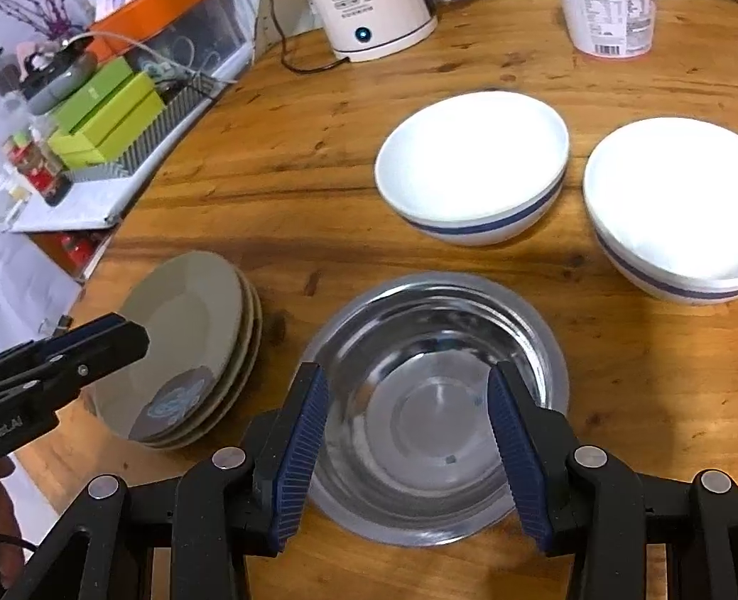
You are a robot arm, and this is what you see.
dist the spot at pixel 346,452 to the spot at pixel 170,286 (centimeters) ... 20.3
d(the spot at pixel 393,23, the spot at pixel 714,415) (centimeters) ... 49.8
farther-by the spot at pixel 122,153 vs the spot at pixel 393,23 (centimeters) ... 10.8
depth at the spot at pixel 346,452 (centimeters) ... 20.6
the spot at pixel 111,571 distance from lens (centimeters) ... 5.0
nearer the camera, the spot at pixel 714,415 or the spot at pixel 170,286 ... spot at pixel 714,415
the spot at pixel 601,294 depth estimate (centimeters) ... 21.5
